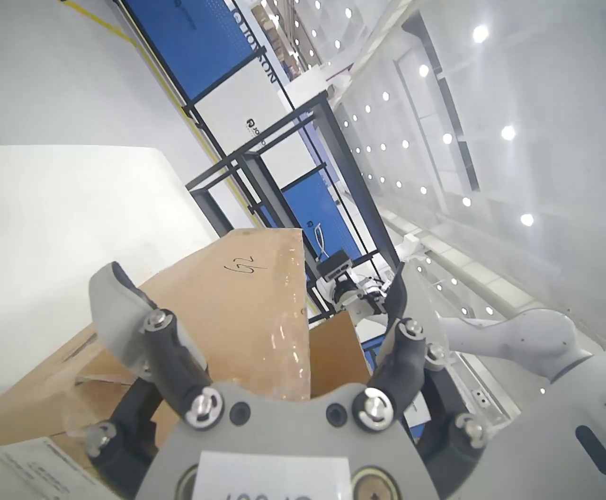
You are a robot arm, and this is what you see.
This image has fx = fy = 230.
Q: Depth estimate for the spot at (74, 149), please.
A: about 0.353 metres
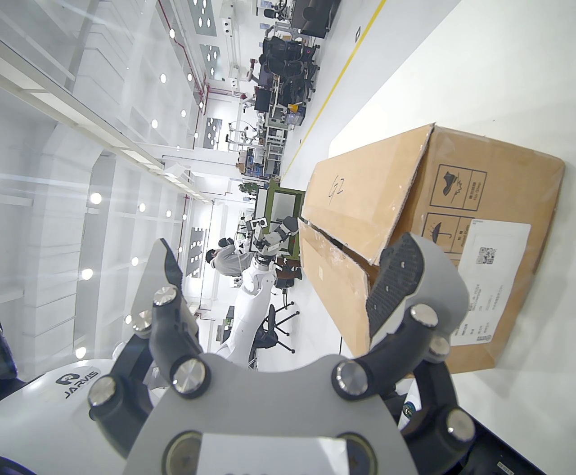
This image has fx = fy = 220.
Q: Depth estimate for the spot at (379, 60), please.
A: about 1.773 metres
